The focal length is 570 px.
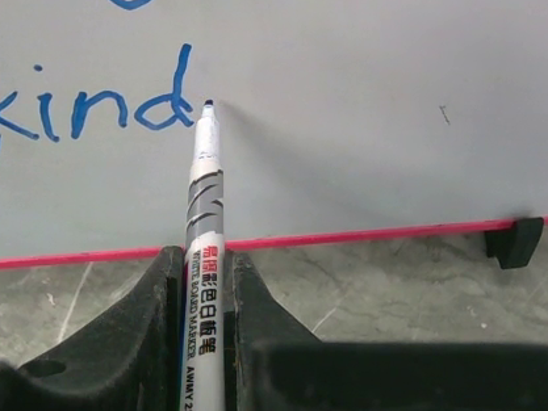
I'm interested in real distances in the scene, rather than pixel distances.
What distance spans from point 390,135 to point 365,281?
0.09 meters

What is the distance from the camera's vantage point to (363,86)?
204 millimetres

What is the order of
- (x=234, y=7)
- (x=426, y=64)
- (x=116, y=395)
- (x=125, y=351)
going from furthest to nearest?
(x=426, y=64)
(x=234, y=7)
(x=125, y=351)
(x=116, y=395)

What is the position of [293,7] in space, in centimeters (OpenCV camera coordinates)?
(0.6, -6.2, 17.9)

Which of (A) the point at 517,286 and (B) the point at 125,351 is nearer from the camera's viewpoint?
(B) the point at 125,351

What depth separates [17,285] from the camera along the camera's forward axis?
274 millimetres

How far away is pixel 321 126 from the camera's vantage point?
0.707 feet

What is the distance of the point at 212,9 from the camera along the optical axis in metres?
0.18

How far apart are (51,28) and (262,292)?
0.11 m

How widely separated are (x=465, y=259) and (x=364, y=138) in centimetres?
11.1

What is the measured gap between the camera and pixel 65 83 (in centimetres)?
18.7

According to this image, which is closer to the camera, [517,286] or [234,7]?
[234,7]

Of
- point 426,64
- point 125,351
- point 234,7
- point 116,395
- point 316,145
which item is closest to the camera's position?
point 116,395

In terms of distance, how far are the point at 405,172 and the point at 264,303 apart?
0.479 ft

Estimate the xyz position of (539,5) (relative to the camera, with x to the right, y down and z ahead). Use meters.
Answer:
(0.086, -0.065, 0.191)

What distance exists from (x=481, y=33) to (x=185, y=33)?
99 mm

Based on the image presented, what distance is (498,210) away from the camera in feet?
0.86

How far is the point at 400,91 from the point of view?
20.8cm

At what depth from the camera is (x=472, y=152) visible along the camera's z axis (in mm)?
236

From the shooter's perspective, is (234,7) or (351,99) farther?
(351,99)

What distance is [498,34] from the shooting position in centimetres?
19.6

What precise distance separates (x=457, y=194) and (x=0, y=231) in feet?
0.64

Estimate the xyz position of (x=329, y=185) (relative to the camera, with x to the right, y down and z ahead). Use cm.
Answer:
(2.2, -0.8, 23.9)
